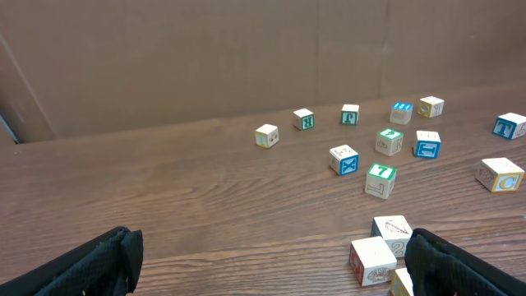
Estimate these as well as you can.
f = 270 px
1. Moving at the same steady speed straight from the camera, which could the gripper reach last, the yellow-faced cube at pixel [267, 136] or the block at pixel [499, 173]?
the yellow-faced cube
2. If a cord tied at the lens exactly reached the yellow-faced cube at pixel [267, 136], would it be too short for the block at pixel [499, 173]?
no
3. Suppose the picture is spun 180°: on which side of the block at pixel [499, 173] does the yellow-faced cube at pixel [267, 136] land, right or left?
right
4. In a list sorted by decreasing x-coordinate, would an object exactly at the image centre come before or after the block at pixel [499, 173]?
after
